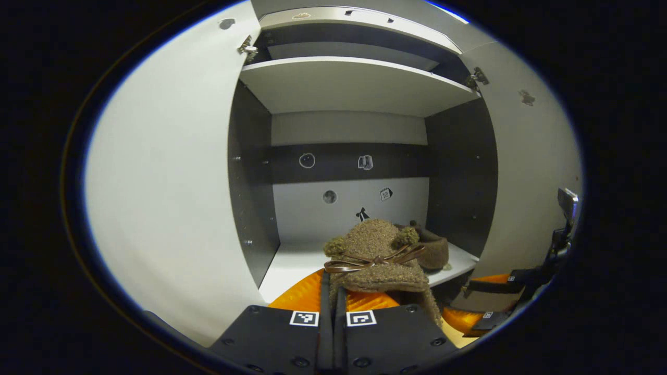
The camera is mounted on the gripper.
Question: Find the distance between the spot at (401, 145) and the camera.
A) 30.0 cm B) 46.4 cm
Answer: B) 46.4 cm

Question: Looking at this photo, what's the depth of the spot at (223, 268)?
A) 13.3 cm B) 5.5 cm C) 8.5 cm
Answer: A) 13.3 cm

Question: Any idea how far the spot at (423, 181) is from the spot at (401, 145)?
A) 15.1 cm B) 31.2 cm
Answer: A) 15.1 cm

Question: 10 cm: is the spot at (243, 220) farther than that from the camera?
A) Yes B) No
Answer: A) Yes

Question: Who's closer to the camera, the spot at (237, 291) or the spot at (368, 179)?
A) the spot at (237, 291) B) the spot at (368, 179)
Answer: A) the spot at (237, 291)

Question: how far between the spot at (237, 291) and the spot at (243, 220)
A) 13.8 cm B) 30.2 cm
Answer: A) 13.8 cm

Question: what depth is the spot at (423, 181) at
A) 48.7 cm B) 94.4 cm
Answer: A) 48.7 cm

